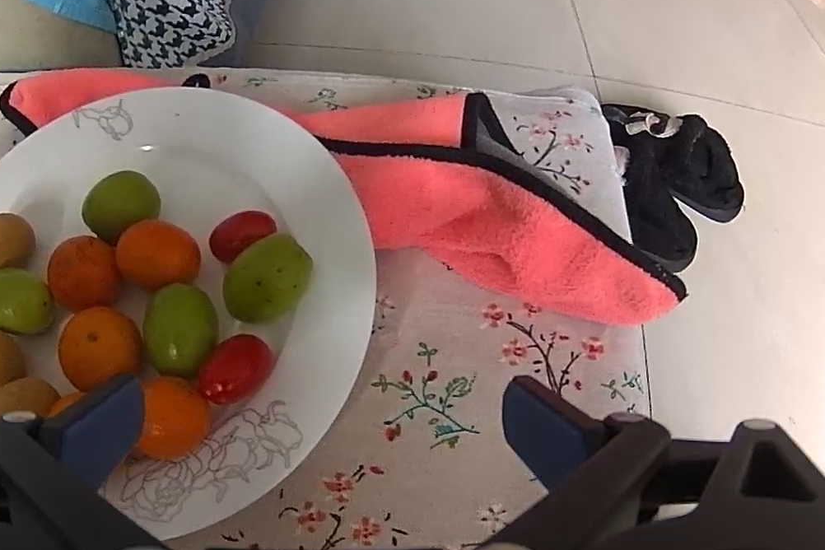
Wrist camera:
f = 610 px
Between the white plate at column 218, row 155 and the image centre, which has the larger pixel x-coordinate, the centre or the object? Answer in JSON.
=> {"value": "the centre"}
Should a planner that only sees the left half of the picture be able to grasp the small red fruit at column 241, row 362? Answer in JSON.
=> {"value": "yes"}
